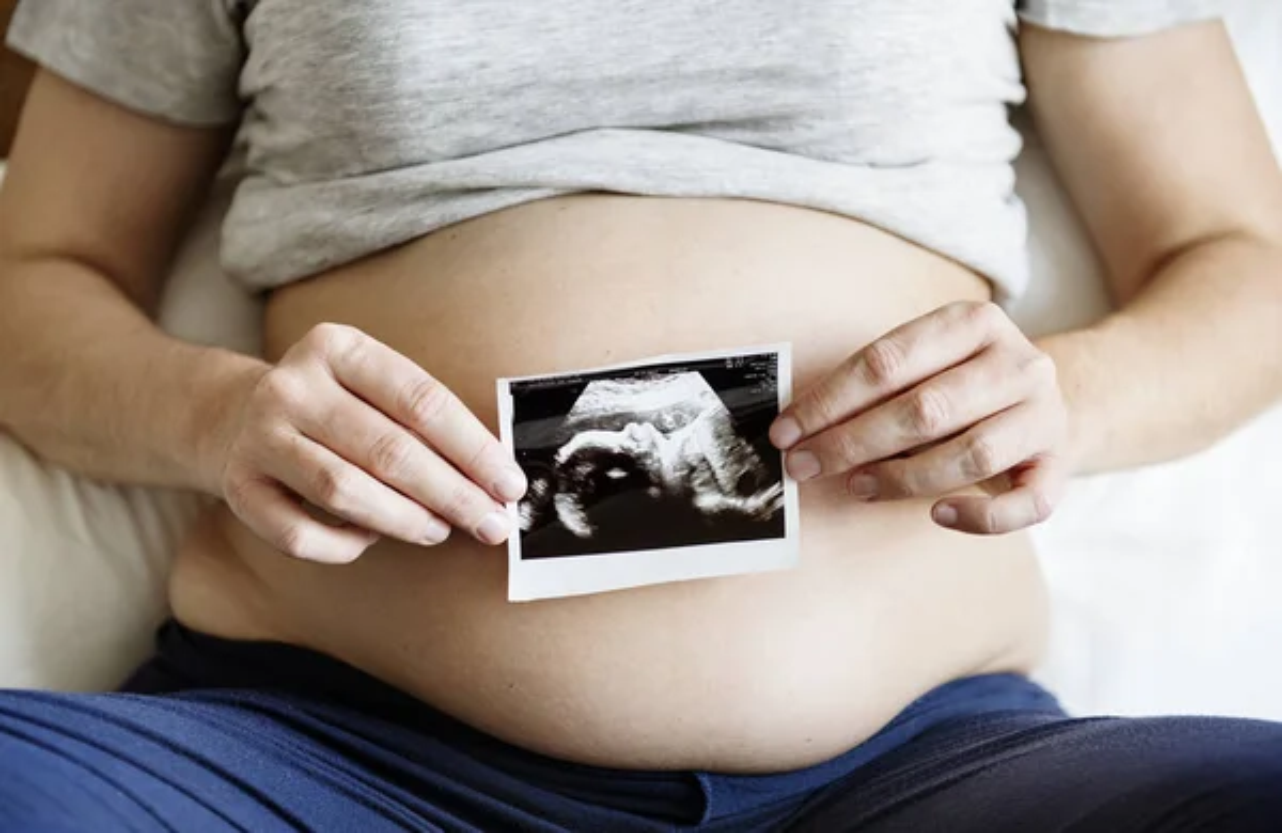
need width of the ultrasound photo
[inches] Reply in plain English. The breadth of the ultrasound photo is about 3.8 in.
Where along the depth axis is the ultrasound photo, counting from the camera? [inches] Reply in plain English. The ultrasound photo sits 31.9 in from the camera.
